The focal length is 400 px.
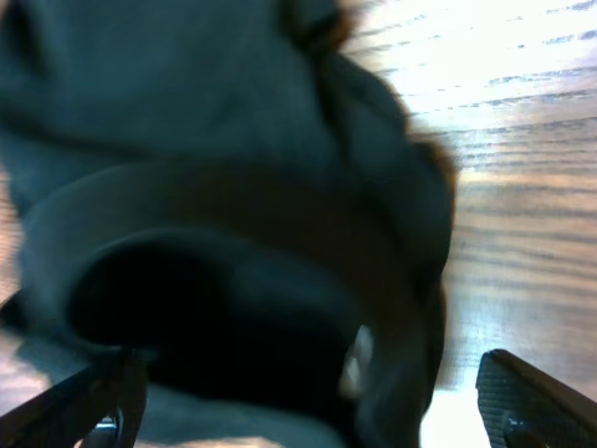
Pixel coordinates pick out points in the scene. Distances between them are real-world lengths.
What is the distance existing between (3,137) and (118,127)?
0.084 meters

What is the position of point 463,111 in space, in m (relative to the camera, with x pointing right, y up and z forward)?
(0.063, 0.043, 0.151)

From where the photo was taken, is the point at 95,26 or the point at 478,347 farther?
the point at 95,26

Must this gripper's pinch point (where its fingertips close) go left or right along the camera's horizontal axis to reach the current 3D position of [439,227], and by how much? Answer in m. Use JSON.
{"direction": "right", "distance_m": 0.055}

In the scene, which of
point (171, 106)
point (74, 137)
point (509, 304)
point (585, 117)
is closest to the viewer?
point (585, 117)

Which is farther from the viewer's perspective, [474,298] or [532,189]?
[474,298]

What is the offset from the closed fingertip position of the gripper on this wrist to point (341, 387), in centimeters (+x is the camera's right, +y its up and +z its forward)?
(1.7, -4.1, 9.0)

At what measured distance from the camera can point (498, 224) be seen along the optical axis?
15.6 cm

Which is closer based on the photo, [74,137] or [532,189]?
[532,189]

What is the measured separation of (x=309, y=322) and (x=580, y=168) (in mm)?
125

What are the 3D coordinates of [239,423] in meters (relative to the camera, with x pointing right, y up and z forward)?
(-0.026, -0.090, 0.182)

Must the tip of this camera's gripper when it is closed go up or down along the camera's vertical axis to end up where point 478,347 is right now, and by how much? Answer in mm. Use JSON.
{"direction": "down", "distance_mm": 20}

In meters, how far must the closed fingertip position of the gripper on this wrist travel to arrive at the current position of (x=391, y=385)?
0.069

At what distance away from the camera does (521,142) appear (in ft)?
0.477

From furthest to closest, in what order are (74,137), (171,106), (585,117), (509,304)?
(74,137)
(171,106)
(509,304)
(585,117)

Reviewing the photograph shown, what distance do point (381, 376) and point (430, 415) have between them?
6.6 centimetres

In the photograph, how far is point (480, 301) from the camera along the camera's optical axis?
0.167m

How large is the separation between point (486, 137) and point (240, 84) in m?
0.104

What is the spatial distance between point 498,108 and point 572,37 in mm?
31

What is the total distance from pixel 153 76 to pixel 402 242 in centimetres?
13.9

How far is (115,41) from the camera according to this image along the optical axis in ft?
0.643

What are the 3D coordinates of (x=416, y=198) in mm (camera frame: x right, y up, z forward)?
(48, 10, 163)

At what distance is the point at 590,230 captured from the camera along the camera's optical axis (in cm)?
14.3

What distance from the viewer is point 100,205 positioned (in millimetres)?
167

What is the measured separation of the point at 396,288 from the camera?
6.18 inches

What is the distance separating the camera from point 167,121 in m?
0.198

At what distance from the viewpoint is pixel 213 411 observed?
0.588ft
